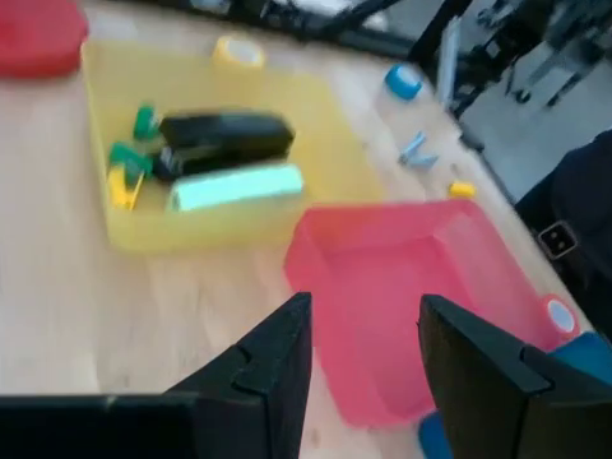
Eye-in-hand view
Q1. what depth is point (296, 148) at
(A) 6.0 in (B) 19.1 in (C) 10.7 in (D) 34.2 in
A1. B

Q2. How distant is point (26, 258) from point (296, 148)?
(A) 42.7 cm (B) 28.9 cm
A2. B

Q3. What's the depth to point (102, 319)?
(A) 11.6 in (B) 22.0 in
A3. A

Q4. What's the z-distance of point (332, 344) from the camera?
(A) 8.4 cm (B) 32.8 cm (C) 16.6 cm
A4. B

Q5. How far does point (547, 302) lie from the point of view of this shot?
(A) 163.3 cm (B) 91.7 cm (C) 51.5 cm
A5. C

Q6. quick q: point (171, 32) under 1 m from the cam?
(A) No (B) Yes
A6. B

